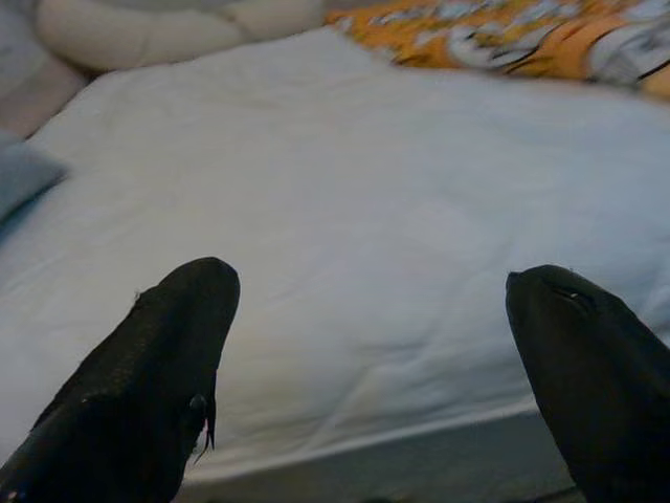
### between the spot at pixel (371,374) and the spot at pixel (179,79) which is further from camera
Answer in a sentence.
Seen from the camera, of the spot at pixel (371,374) and the spot at pixel (179,79) the further one is the spot at pixel (179,79).

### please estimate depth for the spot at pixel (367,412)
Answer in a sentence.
Looking through the camera, the spot at pixel (367,412) is about 325 millimeters away.

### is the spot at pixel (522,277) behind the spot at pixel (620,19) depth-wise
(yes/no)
no

